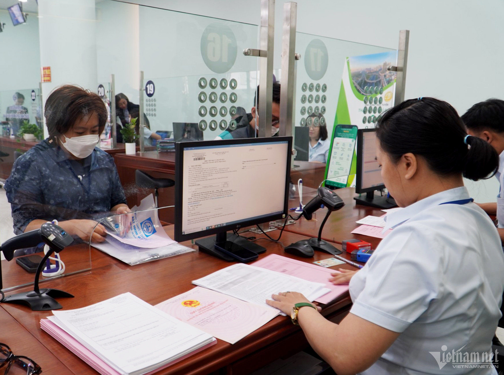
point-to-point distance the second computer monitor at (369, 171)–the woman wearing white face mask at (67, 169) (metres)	1.17
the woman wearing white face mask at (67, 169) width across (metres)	0.45
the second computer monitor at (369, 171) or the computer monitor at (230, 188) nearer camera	computer monitor
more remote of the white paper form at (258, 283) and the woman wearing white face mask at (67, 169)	woman wearing white face mask
